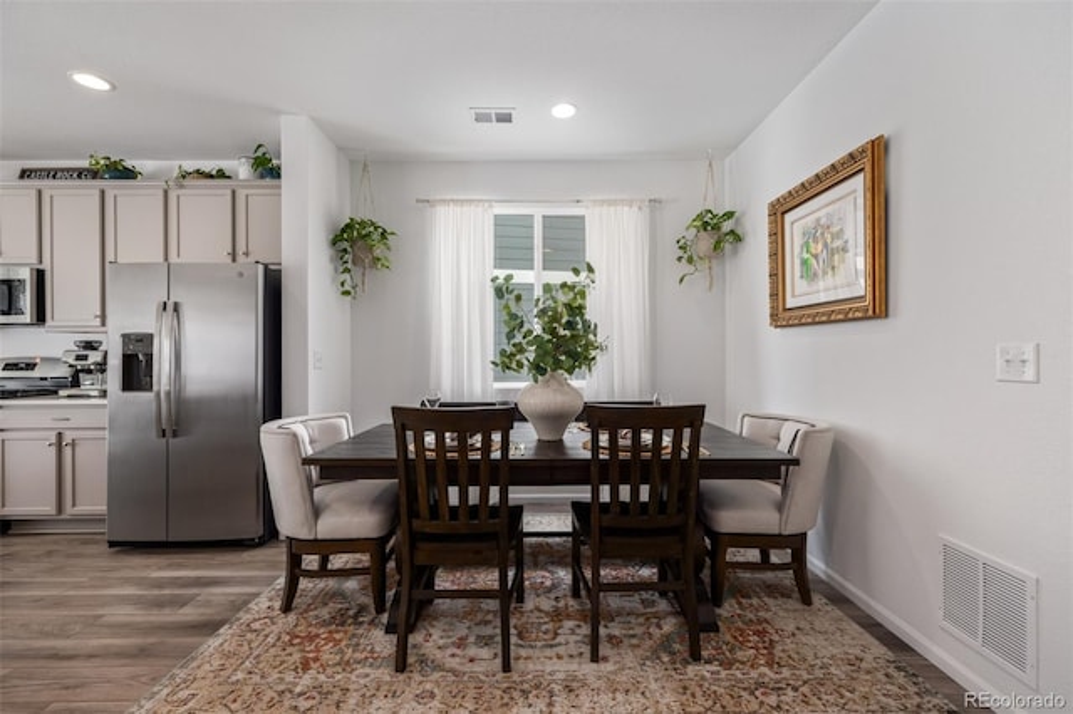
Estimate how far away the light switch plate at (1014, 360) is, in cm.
160.3
